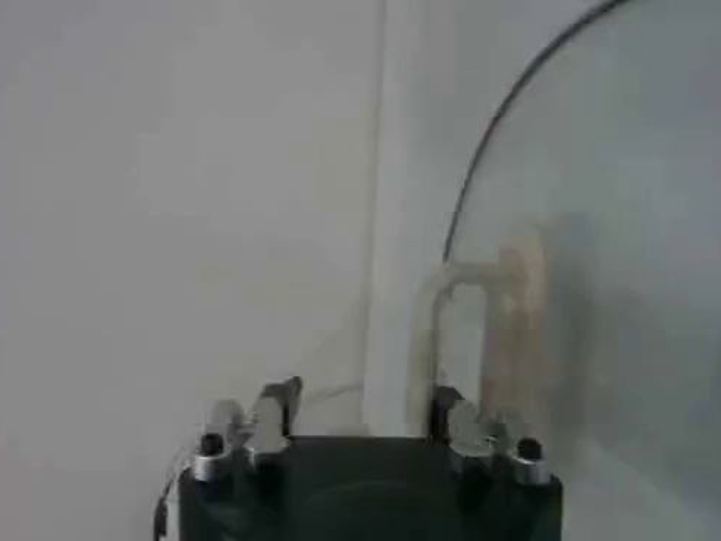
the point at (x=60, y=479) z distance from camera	0.555 meters
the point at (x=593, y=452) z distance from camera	0.222 meters
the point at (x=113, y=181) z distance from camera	0.517 meters
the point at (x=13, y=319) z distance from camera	0.523 meters
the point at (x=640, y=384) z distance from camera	0.198 meters
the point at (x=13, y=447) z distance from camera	0.542 meters
